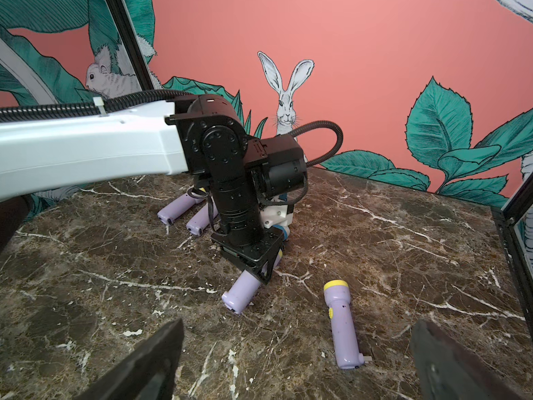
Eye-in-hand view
Q1. Alignment to the lilac flashlight at column 351, row 359, two components please: lateral and vertical.
[A] 3.0 inches to the left, 10.0 inches up
[B] 3.0 inches to the right, 10.0 inches down
[C] 3.0 inches to the left, 10.0 inches down
[D] 3.0 inches to the right, 10.0 inches up
A1. [B] 3.0 inches to the right, 10.0 inches down

Q2. Tell me the distance from the viewpoint to the lilac flashlight at column 351, row 359.
[A] 13.1 inches
[B] 19.1 inches
[C] 6.2 inches
[D] 9.0 inches
A2. [A] 13.1 inches

